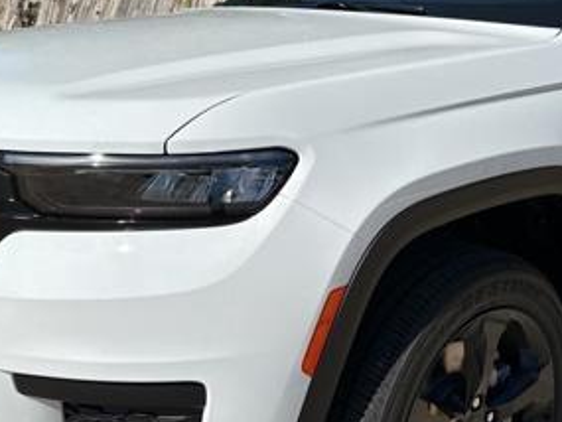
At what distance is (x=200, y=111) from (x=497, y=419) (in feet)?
3.63

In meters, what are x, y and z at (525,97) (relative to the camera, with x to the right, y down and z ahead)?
(0.58, -0.27, 2.29)

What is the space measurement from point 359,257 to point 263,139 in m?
0.30

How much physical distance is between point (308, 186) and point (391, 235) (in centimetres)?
22

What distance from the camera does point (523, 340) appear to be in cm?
243

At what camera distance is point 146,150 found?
1821 millimetres

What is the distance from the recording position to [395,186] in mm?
1970

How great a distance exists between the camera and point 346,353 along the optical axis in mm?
1954

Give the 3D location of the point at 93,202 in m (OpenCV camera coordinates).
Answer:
(-0.35, -0.02, 1.88)

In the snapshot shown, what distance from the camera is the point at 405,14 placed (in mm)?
2911

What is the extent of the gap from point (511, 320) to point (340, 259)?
654 mm

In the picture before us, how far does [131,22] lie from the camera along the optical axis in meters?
3.16

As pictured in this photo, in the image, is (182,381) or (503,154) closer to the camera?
(182,381)

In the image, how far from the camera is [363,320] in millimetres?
2094

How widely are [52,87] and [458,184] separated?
0.87 metres

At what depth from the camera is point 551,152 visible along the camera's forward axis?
2289 mm

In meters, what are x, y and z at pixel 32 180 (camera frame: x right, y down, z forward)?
(-0.46, -0.06, 1.90)

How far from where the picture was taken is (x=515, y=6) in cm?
275

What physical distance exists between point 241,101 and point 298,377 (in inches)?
21.2
